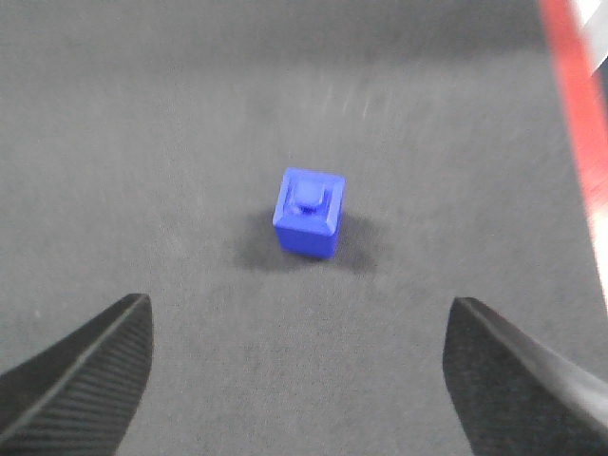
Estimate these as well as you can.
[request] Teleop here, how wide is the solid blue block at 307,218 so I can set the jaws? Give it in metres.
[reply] About 0.05 metres
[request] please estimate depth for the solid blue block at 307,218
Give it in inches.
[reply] About 13 inches
